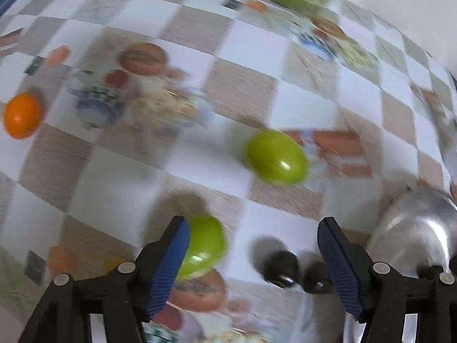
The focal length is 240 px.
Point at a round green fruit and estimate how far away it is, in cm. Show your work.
Position in the image: (276, 158)
Edge pixels: (257, 134), (296, 182)
Apparent size = sqrt((296 - 257)**2 + (182 - 134)**2) = 62 px
True size ~ 4.5 cm
Distance = focal length * true size / apparent size = 240 * 4.5 / 62 = 17.4 cm
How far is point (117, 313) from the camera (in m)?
0.051
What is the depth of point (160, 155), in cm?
17.8
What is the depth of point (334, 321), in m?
0.166
